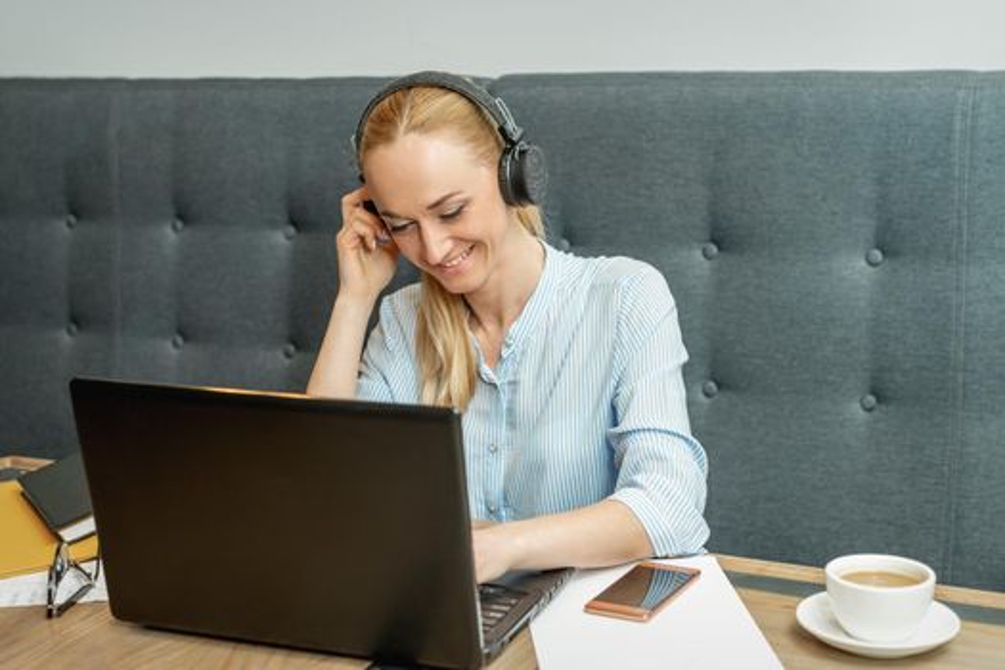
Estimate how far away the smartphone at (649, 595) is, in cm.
121.5
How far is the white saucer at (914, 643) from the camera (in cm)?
113.1
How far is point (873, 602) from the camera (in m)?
1.101
